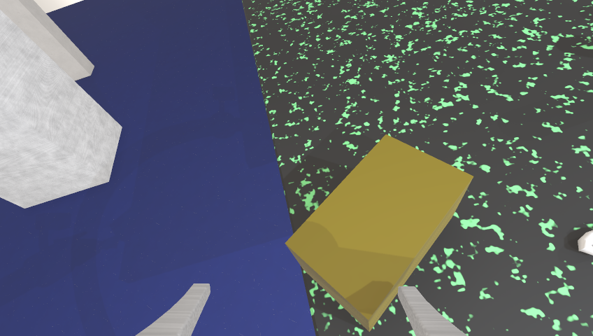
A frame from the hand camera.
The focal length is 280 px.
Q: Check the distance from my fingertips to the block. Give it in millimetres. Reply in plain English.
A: I estimate 49 millimeters.
